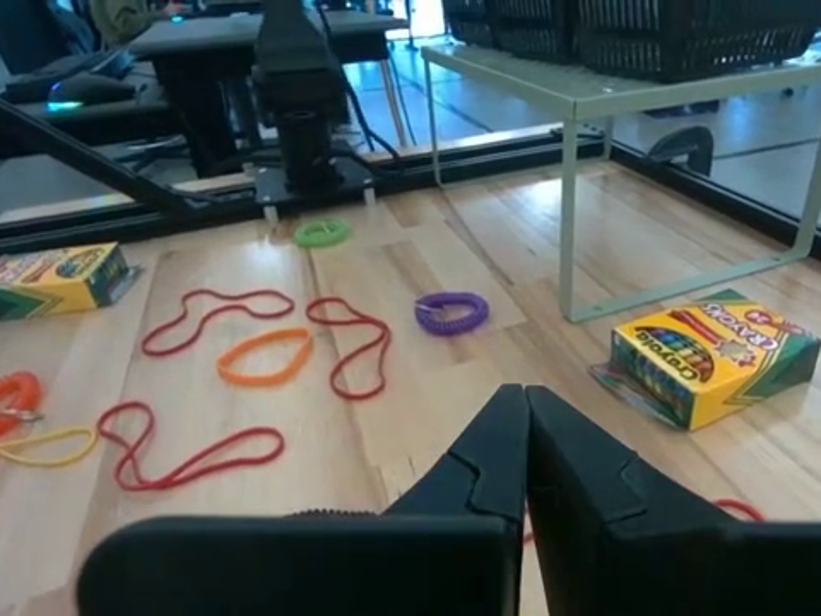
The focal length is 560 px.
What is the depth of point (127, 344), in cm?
40.3
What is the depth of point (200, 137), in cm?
94.8
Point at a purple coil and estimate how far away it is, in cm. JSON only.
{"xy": [440, 325], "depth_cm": 39.5}
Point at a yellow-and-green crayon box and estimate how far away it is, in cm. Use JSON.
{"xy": [714, 353], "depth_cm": 31.4}
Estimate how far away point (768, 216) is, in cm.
49.5
